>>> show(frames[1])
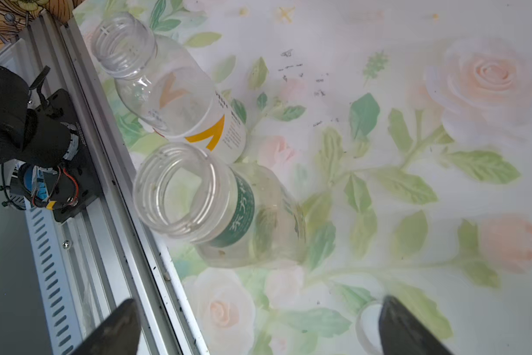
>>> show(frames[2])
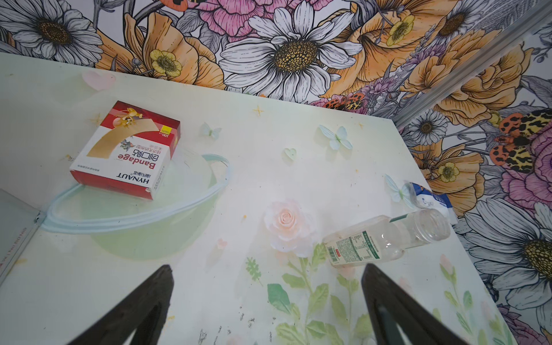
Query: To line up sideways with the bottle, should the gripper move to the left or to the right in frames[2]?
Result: Right.
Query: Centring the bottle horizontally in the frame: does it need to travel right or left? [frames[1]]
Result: Right.
